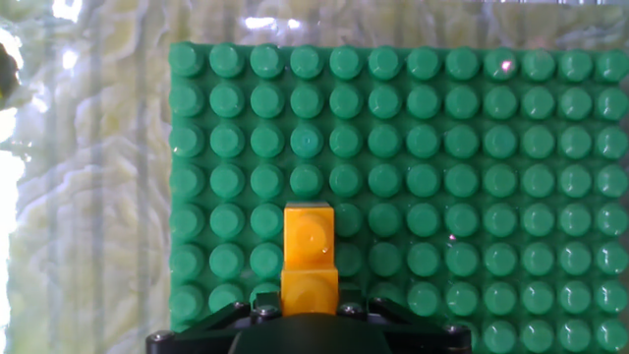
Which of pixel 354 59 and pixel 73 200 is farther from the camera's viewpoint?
pixel 73 200

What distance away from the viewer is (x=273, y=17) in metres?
0.413

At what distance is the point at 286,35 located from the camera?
414 millimetres

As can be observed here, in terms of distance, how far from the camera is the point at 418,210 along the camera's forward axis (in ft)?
1.175

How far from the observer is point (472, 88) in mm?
369

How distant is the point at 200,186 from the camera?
0.349m

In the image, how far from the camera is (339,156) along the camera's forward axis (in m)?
0.358

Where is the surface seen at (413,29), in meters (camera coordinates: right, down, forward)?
(0.091, -0.135, 0.424)

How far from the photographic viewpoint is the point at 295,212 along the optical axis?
202 millimetres

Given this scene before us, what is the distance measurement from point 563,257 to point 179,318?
12.41 inches

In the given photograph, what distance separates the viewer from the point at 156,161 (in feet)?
1.324

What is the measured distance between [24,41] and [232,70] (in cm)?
20.4

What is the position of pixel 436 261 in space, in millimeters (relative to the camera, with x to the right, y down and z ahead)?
(96, 71, 358)

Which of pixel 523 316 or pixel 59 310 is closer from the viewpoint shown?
pixel 523 316

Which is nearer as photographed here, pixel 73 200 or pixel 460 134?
pixel 460 134

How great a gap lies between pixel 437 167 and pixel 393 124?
2.01 inches

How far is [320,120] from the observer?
1.176 feet

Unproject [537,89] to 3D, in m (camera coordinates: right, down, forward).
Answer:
(0.182, -0.068, 0.369)

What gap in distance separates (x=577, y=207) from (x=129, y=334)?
1.320 feet

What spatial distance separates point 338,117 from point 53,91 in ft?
0.843

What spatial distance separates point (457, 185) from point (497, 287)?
3.53 inches
